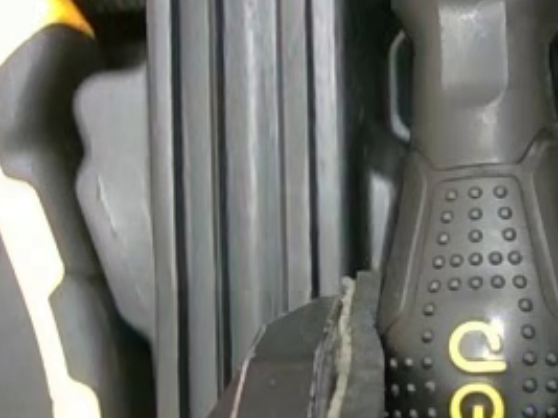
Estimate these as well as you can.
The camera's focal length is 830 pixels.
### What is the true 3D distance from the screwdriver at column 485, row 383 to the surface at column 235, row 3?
6.0 centimeters

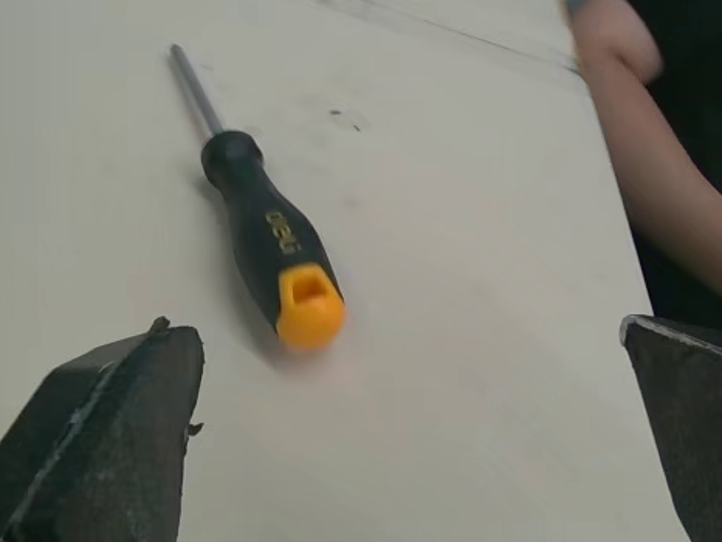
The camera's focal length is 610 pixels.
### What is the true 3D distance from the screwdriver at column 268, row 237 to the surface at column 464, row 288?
7.2 centimeters

